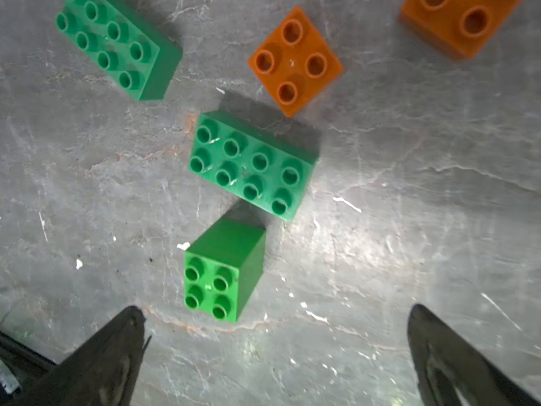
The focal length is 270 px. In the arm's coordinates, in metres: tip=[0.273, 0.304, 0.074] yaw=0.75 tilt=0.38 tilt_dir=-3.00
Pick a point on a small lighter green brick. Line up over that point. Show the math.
Small lighter green brick: at (224, 258)
Going straight down, the gripper lands at: (314, 230)
Gap right in the image ~ -0.039 m
Gap up in the image ~ -0.004 m
Image right, in the arm's axes = (cos(yaw), sin(yaw)) = (cos(0.75), sin(0.75)) = (0.732, 0.682)
Image up, in the arm's axes = (-sin(yaw), cos(yaw)) = (-0.682, 0.732)
Move = gap right * image right + gap up * image up = -0.039 * (0.732, 0.682) + (-0.004) * (-0.682, 0.732) = (-0.026, -0.030) m
Goal = tip + move = (0.273, 0.304) + (-0.026, -0.030) = (0.247, 0.274) m
Distance to move = sqrt((-0.026)**2 + (-0.030)**2) = 0.040 m
Lined up before the move (within 0.02 m)? 0.040 >= 0.02, so no
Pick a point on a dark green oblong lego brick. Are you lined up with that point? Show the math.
Dark green oblong lego brick: at (138, 57)
Going straight down, the gripper lands at: (314, 230)
Gap right in the image ~ -0.090 m
Gap up in the image ~ 0.088 m
Image right, in the arm's axes = (cos(yaw), sin(yaw)) = (cos(0.75), sin(0.75)) = (0.732, 0.682)
Image up, in the arm's axes = (-sin(yaw), cos(yaw)) = (-0.682, 0.732)
Move = gap right * image right + gap up * image up = -0.090 * (0.732, 0.682) + 0.088 * (-0.682, 0.732) = (-0.126, 0.003) m
Goal = tip + move = (0.273, 0.304) + (-0.126, 0.003) = (0.147, 0.307) m
Distance to move = sqrt((-0.126)**2 + 0.003**2) = 0.126 m
Lined up (within 0.02 m)? 0.126 >= 0.02, so no
